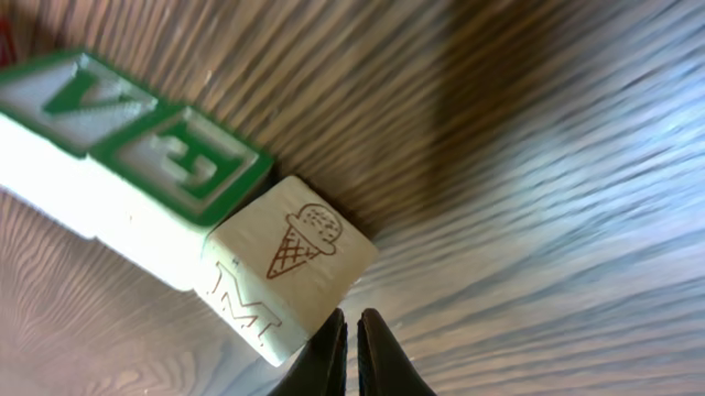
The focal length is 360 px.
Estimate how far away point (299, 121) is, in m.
0.086
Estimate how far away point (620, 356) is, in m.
0.097
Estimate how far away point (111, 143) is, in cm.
8.1
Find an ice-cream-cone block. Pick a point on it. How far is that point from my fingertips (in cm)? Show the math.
Where the fingertips would meet: pixel (348, 327), depth ≈ 9.5 cm
Ice-cream-cone block: pixel (288, 256), depth ≈ 8.3 cm
Forward = object depth - fingertip depth = 8.3 - 9.5 = -1.2 cm
Right of the fingertips ≈ -1.4 cm
Down from the fingertips ≈ -2.1 cm
Total distance = √(forward² + right² + down²) = √((-1.2)² + (-1.4)² + (-2.1)²) = 2.8 cm
